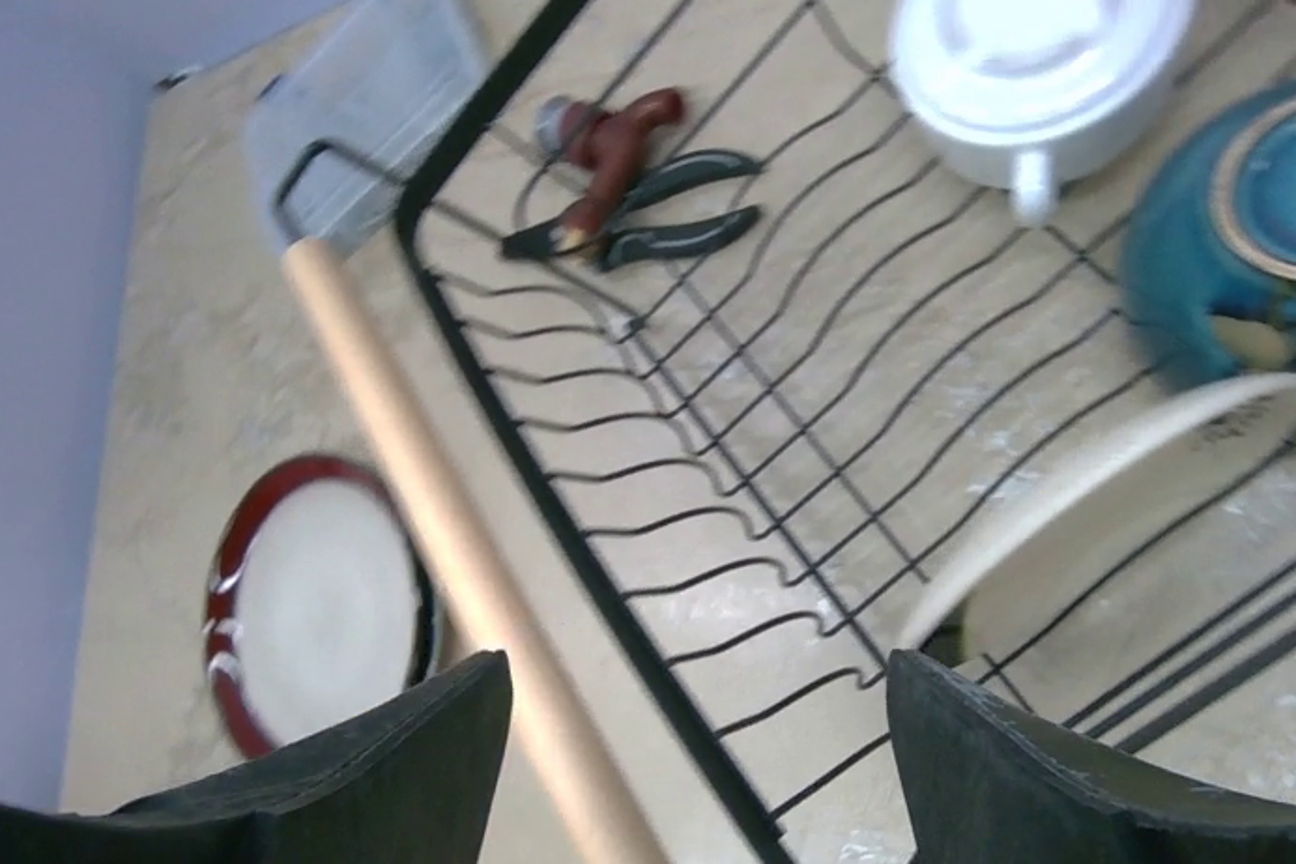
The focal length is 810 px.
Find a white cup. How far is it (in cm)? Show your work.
Position in the image: (1035, 79)
Edge pixels: (911, 113), (1158, 113)
Size in the image = 1158 − 911 = 247 px
True size ≈ 9.3 cm
Depth = focal length × true size ÷ size in the image = 810 × 9.3 ÷ 247 = 30.5 cm
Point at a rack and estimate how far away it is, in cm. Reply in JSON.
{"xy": [775, 410], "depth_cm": 40.3}
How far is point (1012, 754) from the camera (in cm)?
8.8
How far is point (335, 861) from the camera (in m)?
0.08
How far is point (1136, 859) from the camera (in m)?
0.06
